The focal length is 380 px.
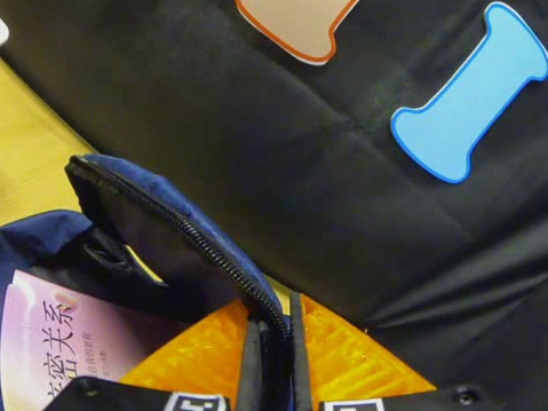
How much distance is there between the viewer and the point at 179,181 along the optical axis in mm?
539

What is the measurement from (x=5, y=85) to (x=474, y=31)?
2.417 feet

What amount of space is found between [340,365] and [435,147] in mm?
454

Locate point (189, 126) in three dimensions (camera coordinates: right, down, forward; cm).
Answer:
(-11.9, -12.1, 48.8)

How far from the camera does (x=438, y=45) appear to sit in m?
0.401

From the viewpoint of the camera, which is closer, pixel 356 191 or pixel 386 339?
pixel 356 191

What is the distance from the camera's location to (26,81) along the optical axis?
50.5cm

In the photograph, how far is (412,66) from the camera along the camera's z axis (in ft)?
1.372

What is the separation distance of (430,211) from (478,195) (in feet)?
0.280

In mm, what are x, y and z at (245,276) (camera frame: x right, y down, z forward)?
(-10, 27, 121)

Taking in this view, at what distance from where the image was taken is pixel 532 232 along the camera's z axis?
0.545 metres

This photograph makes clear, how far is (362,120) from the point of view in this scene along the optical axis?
0.458m

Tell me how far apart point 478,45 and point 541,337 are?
636mm

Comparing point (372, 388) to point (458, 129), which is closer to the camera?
point (372, 388)

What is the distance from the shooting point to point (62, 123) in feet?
1.721

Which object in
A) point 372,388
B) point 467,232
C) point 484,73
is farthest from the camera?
point 467,232

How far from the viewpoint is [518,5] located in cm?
36.4
